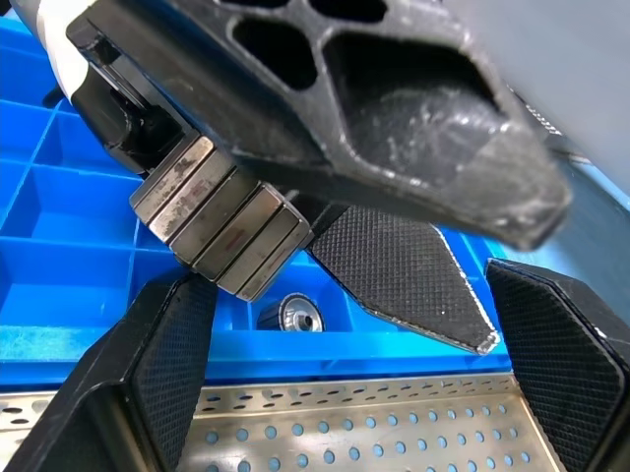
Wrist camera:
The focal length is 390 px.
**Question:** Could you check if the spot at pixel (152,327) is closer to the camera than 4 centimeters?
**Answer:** no

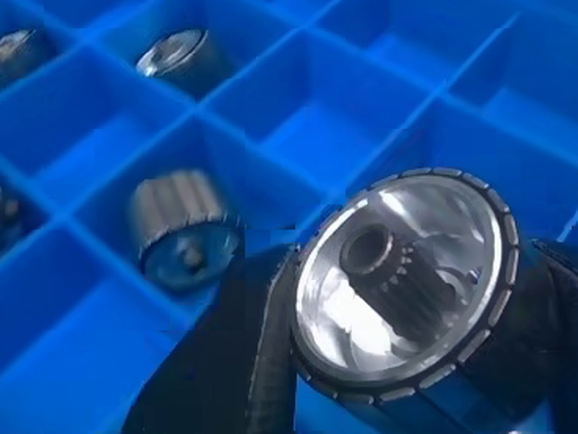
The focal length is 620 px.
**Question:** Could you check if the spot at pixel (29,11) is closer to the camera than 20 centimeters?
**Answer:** no

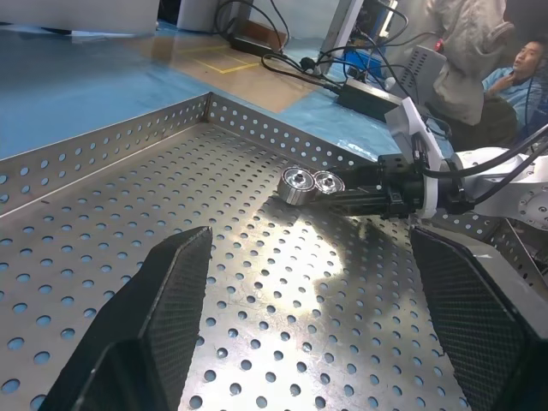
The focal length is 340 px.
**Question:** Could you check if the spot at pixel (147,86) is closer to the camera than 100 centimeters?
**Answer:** yes

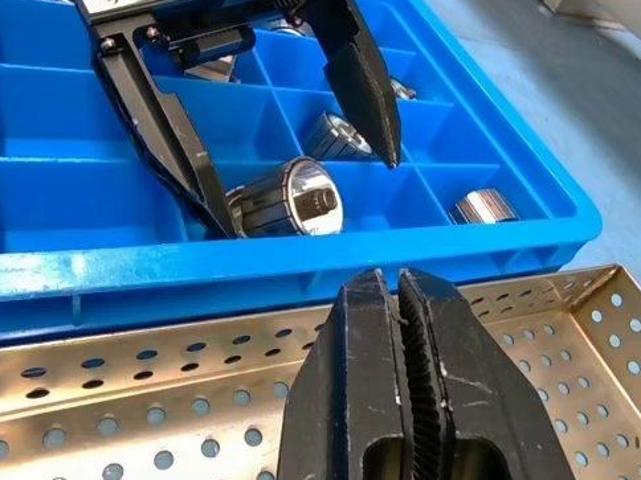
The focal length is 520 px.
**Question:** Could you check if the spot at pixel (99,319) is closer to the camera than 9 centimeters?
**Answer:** no

